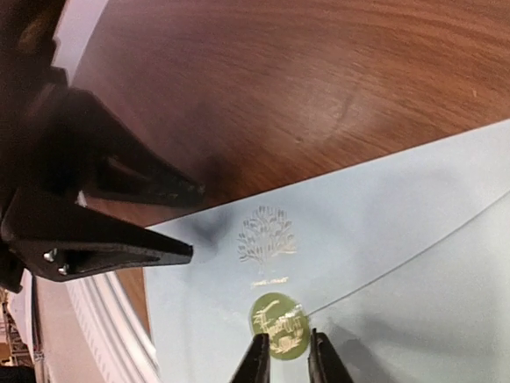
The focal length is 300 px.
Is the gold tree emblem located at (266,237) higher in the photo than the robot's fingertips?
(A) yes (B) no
A
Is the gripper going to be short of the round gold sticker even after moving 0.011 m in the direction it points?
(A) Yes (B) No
A
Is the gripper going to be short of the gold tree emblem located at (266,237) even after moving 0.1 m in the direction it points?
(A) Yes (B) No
B
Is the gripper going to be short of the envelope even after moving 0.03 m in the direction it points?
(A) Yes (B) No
B
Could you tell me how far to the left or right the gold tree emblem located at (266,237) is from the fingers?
left by 0.010 m
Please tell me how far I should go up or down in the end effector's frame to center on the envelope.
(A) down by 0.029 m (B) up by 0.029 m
B
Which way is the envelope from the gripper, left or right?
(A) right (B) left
A
